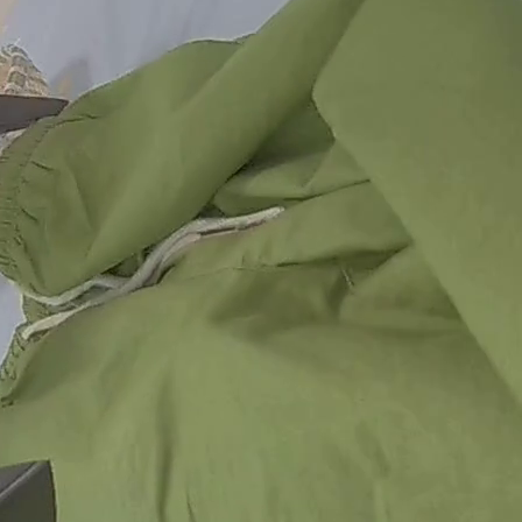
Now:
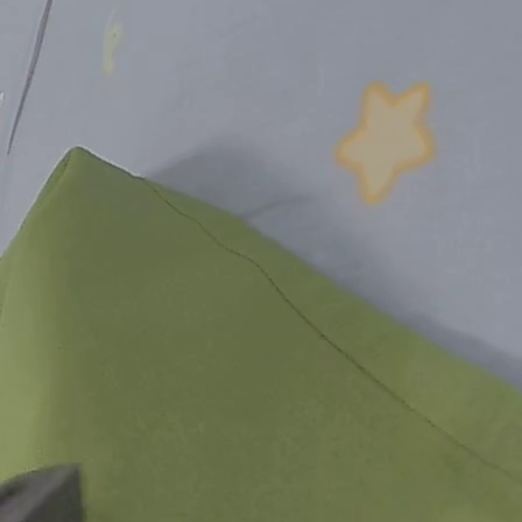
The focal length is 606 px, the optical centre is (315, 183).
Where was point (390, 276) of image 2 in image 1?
out of view
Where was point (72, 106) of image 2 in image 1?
out of view
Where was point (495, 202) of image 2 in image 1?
out of view
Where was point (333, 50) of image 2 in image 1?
out of view
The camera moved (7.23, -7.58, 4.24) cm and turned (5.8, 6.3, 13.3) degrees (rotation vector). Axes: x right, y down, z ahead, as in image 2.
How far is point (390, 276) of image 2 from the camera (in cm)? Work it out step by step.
Same point in image 1: out of view, so can't triangulate
Depth by eye: about 14.8 cm
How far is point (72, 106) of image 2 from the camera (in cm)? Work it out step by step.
Same point in image 1: out of view, so can't triangulate
Depth by eye: about 34.5 cm
